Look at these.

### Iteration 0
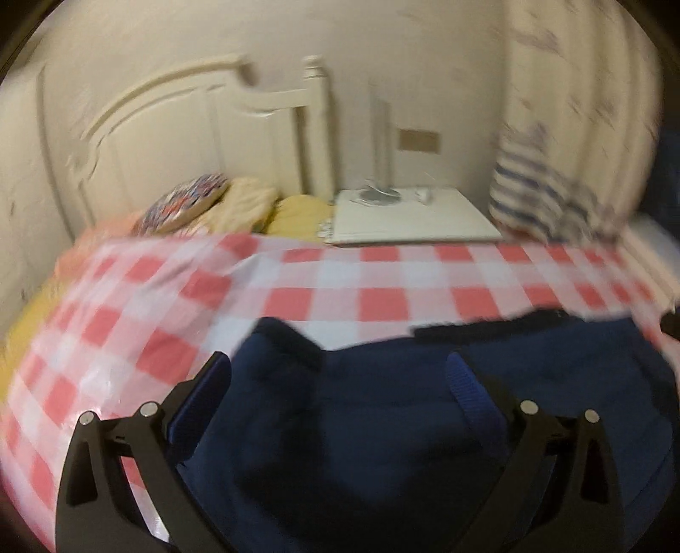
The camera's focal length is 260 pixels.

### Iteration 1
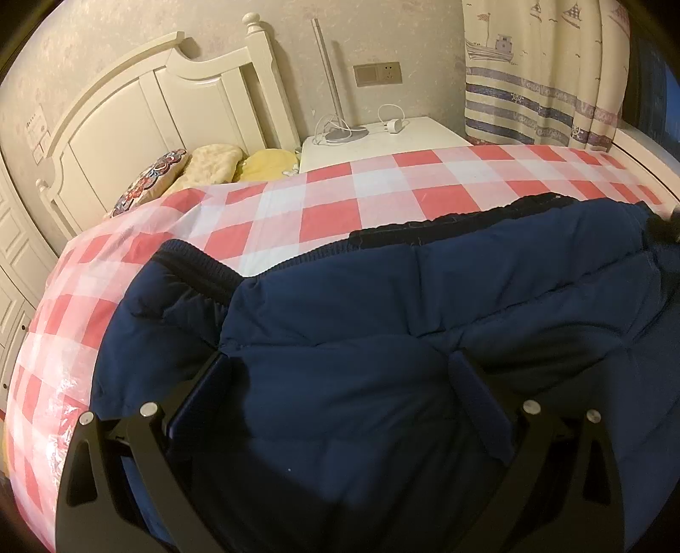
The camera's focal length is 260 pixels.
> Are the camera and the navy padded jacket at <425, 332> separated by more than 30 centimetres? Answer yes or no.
no
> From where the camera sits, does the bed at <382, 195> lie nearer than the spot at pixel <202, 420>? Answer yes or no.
no
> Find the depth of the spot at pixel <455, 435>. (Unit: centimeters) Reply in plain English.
8.5 centimetres from the camera.
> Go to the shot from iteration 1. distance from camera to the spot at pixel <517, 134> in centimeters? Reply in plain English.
Depth: 57.1 centimetres.
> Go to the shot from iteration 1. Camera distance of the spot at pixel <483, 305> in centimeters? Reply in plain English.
It's about 11.1 centimetres away.
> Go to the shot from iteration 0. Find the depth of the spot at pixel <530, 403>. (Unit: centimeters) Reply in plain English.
I'd estimate 6.1 centimetres.
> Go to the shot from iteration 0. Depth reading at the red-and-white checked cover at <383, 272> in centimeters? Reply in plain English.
I'd estimate 34.5 centimetres.
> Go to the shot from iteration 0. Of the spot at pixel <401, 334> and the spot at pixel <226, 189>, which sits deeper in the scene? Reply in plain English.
The spot at pixel <226, 189> is more distant.
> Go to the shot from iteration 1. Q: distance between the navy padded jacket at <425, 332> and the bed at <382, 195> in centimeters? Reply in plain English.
roughly 17.5 centimetres
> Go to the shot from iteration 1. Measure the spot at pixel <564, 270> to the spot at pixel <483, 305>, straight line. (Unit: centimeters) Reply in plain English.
Close to 5.4 centimetres.
